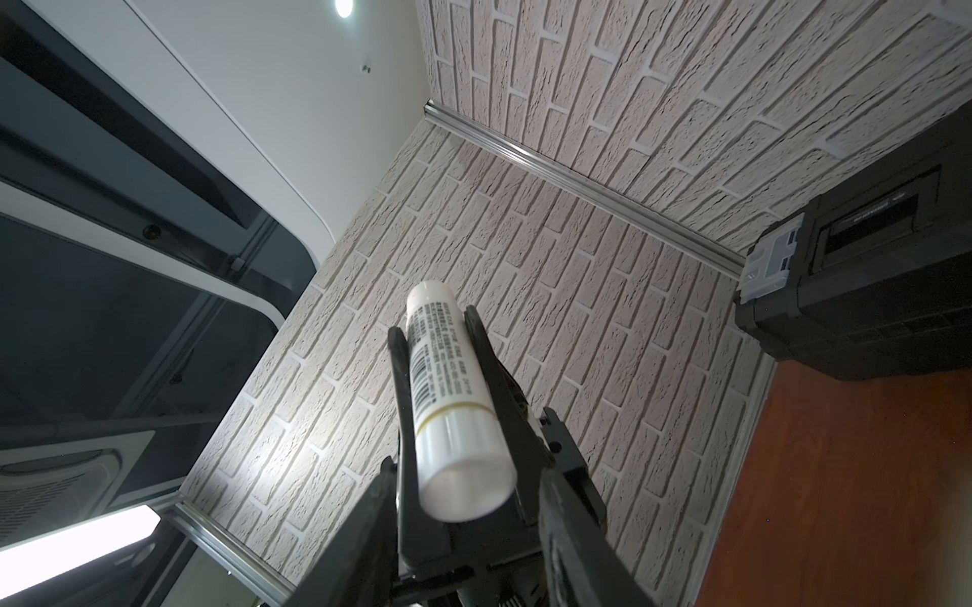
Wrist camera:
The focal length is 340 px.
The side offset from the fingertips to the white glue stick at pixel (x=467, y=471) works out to 0.1 cm left.
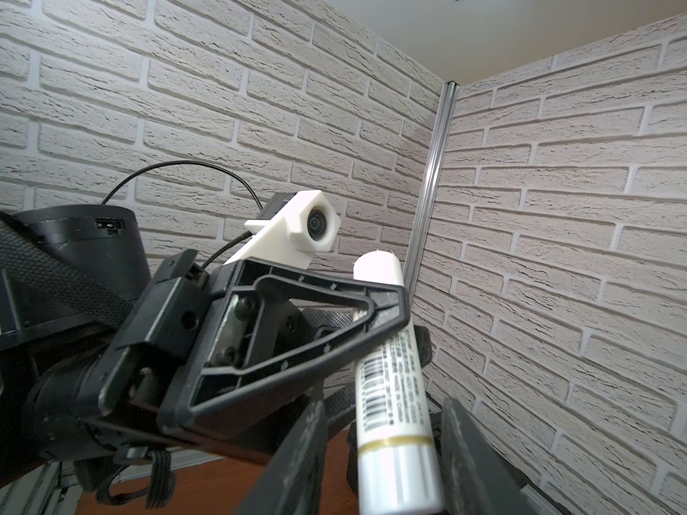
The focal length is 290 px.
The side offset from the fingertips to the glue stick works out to 0.3 cm right.
